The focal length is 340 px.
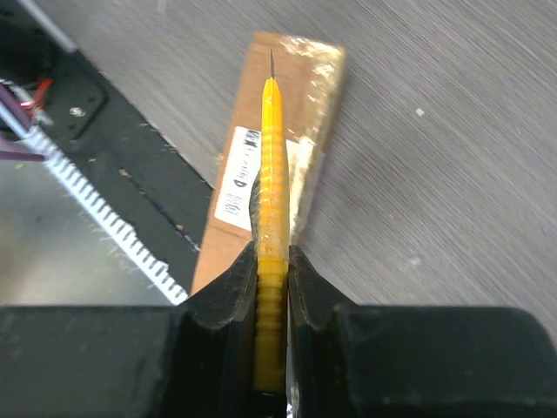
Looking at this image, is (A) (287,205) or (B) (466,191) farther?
(B) (466,191)

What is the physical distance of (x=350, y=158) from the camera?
322mm

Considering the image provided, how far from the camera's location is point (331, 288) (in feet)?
0.298

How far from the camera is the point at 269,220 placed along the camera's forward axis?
0.111m

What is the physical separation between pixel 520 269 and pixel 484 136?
12.3 cm

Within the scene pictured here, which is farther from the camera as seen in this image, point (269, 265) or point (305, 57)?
point (305, 57)

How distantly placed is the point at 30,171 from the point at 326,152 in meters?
0.351

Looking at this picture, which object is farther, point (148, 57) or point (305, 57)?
point (148, 57)

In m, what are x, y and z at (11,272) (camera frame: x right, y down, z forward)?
(-0.337, 0.080, 0.424)

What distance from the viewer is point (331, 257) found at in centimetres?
33.6

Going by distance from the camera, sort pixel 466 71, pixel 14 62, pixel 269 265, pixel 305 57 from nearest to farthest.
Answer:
pixel 269 265, pixel 305 57, pixel 466 71, pixel 14 62

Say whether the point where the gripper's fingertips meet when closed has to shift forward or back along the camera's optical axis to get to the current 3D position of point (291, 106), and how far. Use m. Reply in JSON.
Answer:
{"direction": "forward", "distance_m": 0.104}

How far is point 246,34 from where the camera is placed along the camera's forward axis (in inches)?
12.97

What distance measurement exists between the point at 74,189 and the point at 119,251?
0.295 ft

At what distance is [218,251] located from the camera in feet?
0.908

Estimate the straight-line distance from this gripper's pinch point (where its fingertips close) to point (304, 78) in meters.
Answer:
0.153

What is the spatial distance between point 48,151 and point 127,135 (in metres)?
0.108

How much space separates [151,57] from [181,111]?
64mm

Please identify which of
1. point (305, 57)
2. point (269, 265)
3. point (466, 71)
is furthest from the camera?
point (466, 71)

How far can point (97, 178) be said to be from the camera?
382mm

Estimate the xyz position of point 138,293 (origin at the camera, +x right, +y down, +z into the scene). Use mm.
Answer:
(-161, 97, 387)

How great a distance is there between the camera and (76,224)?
0.395 m

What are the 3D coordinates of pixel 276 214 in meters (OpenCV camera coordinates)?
(-0.001, 0.002, 0.112)

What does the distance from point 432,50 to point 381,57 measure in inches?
1.68

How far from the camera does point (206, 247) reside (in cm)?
28.0

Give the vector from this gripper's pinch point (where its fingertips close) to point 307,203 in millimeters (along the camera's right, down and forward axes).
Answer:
(27, -23, 153)

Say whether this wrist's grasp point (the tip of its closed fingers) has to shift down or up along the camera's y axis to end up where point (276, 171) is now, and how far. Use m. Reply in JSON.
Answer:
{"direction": "up", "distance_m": 0.030}
